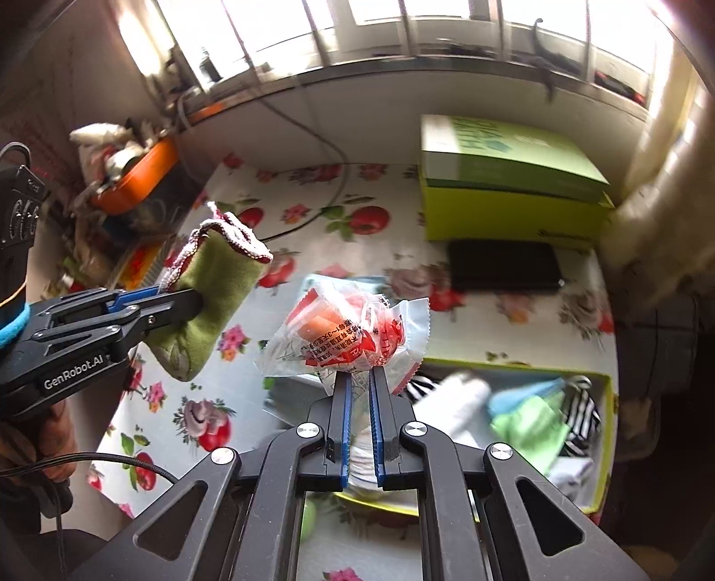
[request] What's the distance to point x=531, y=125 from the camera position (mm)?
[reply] Roughly 311 mm.
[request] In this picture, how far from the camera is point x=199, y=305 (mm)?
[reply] Roughly 151 mm.
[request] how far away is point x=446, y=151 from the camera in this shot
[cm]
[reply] Roughly 26.1 cm.
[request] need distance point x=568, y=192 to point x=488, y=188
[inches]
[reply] Roughly 4.3 in.
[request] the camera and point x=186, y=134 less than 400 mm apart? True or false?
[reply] False.
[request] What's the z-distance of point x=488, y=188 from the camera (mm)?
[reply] Roughly 283 mm.
